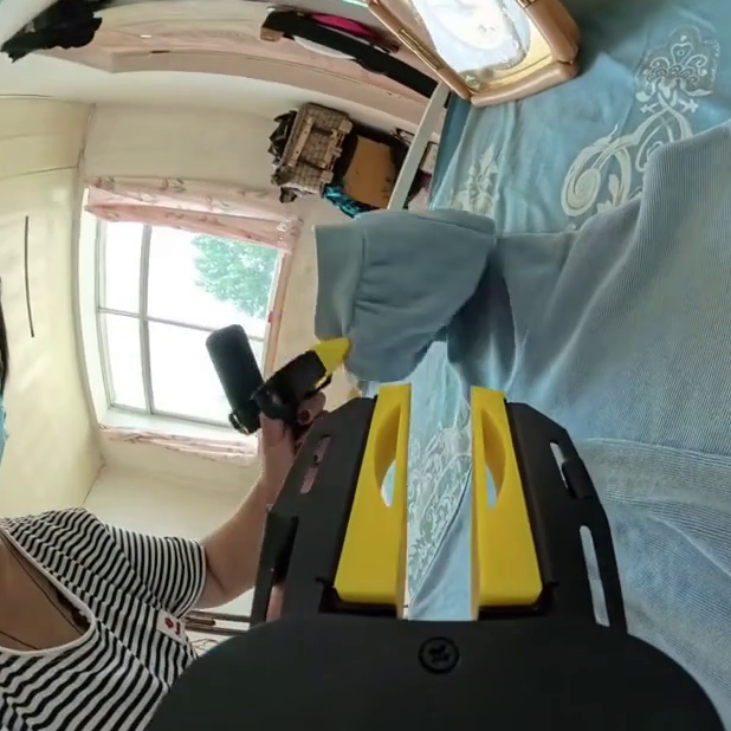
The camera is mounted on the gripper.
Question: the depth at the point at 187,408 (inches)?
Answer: Approx. 151.4 inches.

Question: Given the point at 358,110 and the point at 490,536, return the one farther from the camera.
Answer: The point at 358,110.

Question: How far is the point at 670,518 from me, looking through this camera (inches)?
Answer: Approx. 5.2 inches.

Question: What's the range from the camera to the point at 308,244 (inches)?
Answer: Approx. 108.3 inches.

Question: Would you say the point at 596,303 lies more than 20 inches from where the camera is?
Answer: Nope.

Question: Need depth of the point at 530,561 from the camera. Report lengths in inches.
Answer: Approx. 2.2 inches.

